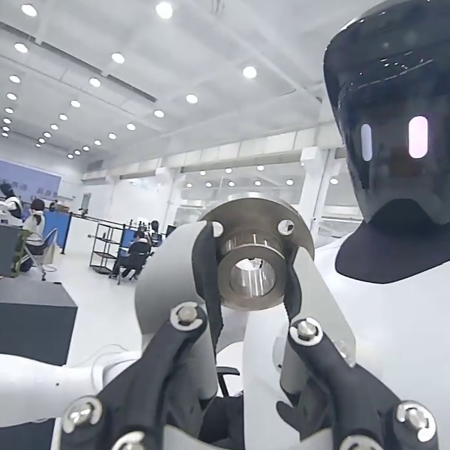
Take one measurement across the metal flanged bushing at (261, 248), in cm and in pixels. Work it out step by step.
True size ≈ 5.0 cm
Edge pixels: (249, 195), (275, 305)
Apparent size = √((275 − 249)² + (305 − 195)²) = 113 px
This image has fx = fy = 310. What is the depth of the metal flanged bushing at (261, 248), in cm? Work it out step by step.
Distance = focal length × true size / apparent size = 310 × 5.0 / 113 = 13.7 cm
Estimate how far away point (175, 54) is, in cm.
509.2
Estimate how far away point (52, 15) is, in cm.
464.3
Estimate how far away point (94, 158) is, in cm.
746.1
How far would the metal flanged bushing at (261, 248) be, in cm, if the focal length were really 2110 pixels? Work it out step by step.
Distance = focal length × true size / apparent size = 2110 × 5.0 / 113 = 93.4 cm
